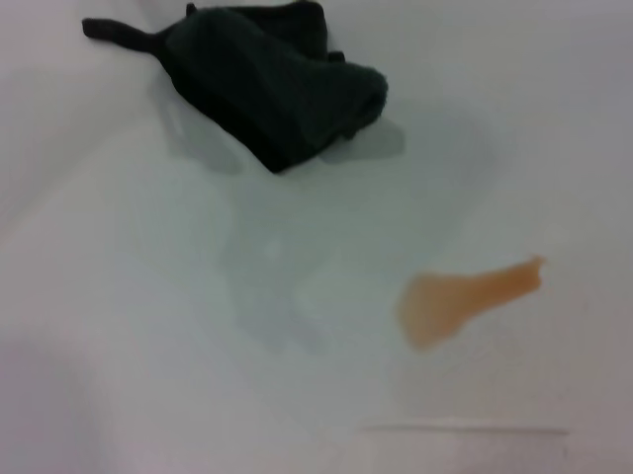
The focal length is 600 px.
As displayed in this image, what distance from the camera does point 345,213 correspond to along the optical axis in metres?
0.28

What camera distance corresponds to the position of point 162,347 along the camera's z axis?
9.97 inches

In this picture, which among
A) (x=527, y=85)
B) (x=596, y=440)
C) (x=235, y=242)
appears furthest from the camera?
(x=527, y=85)

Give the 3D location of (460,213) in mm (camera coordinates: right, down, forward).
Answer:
(63, -12, 277)

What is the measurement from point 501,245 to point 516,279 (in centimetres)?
1.7

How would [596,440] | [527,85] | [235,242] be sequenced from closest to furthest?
[596,440] < [235,242] < [527,85]

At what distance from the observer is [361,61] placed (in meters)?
0.32

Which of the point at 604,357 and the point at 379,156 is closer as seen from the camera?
the point at 604,357

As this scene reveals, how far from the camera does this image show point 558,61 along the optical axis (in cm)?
31.8

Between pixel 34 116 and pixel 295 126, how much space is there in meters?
0.14

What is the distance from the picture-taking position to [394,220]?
0.28 meters

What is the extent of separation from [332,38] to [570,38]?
0.13 metres

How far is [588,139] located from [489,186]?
5.7 centimetres

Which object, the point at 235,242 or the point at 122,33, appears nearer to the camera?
the point at 235,242

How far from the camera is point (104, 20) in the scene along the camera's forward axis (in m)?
0.34

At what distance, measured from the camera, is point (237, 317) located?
0.26m

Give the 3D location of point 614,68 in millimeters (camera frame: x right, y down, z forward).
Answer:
(152, -89, 315)

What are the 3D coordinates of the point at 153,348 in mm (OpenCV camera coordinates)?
(-71, 46, 253)

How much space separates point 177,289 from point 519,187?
0.16m

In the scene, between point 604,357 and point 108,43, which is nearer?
point 604,357

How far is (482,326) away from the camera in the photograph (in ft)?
0.83

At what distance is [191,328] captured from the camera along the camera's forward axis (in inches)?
10.10
